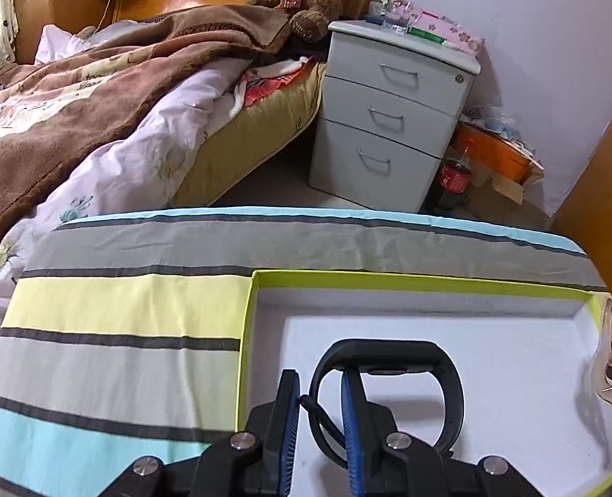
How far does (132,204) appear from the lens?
38.2 cm

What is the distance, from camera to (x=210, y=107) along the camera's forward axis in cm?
56.2

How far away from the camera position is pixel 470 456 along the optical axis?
130 mm

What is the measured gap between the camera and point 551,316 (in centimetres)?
20.4

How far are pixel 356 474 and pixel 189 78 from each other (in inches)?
25.87

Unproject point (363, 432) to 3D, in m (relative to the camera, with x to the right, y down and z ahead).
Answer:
(0.015, 0.048, 0.072)

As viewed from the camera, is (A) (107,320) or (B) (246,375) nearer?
(B) (246,375)

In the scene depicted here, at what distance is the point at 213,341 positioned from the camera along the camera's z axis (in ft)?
0.55

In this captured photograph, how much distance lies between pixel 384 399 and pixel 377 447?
0.09m

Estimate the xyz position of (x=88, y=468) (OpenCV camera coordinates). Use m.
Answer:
(-0.115, 0.106, 0.105)

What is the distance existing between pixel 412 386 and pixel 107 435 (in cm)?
16.9

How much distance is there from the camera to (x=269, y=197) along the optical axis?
1.03 metres

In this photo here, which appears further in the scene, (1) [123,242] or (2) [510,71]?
(2) [510,71]

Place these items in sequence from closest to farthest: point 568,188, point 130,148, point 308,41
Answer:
point 130,148, point 308,41, point 568,188

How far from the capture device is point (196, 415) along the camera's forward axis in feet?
0.45

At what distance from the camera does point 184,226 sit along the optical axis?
225 mm

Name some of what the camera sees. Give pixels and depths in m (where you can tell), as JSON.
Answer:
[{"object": "striped bench", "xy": [116, 313], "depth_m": 0.170}, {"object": "black band", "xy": [389, 397]}]

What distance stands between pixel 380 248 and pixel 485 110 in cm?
111.1
